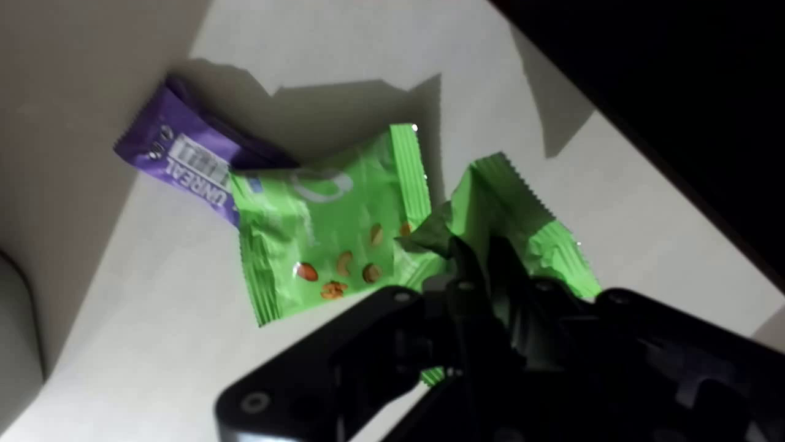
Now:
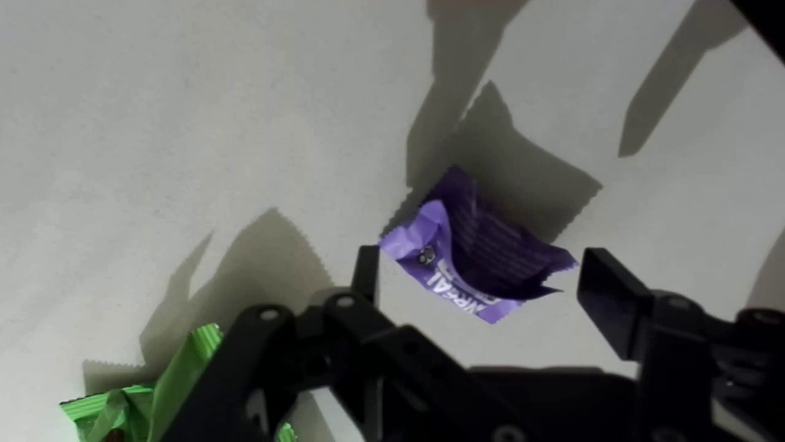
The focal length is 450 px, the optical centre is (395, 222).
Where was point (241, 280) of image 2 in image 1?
hidden
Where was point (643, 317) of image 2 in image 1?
on the gripper
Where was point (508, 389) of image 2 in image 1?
on the gripper
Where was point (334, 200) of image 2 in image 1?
hidden
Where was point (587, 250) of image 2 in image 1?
moved
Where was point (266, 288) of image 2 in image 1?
hidden
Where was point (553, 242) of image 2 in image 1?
hidden
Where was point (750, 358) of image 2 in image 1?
on the gripper
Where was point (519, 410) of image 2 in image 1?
on the gripper
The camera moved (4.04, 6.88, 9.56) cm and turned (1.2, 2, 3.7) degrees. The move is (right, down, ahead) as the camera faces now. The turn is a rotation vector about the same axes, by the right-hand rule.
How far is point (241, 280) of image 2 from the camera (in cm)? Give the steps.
In image 1: hidden, so can't triangulate
Depth ≈ 18.1 cm
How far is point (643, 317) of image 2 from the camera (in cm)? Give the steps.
In image 1: it moves with the camera, so can't triangulate
Depth ≈ 12.6 cm
